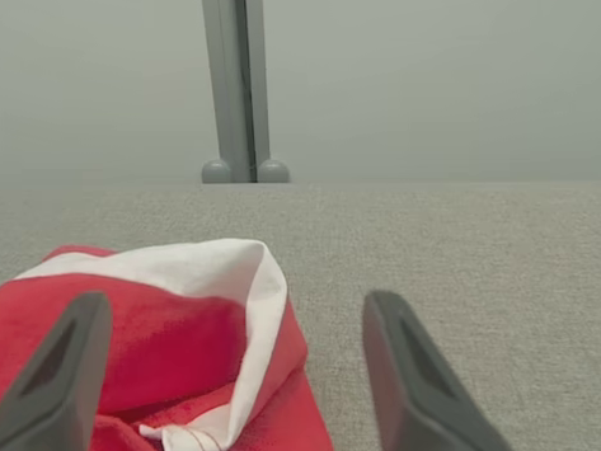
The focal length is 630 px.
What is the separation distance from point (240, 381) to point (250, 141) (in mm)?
620

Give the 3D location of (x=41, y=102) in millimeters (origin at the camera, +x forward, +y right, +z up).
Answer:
(773, -331, 158)

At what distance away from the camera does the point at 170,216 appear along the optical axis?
412mm

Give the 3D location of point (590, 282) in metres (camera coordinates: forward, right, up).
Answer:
(0.344, 0.149, -0.030)

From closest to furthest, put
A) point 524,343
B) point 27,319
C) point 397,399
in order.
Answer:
point 397,399 → point 27,319 → point 524,343

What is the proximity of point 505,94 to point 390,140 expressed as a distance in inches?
5.21

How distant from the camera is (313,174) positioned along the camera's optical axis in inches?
31.59

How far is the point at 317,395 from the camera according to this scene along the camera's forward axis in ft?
0.875

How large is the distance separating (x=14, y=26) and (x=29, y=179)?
20.7 centimetres

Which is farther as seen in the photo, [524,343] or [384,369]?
[524,343]

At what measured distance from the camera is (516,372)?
282 mm

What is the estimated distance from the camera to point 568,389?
0.274 meters

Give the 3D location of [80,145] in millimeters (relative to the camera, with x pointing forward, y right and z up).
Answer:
(800, -289, 106)

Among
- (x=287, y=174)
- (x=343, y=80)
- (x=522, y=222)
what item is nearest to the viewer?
(x=522, y=222)

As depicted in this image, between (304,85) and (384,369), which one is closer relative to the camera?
(384,369)

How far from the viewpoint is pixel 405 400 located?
84 millimetres

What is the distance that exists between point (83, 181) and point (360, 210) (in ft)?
1.733

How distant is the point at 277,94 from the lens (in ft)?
2.468

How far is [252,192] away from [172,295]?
0.231m

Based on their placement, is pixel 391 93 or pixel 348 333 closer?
pixel 348 333

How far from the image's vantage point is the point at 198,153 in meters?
0.800

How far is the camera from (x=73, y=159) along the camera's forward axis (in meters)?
0.810

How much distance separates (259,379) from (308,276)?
135 millimetres
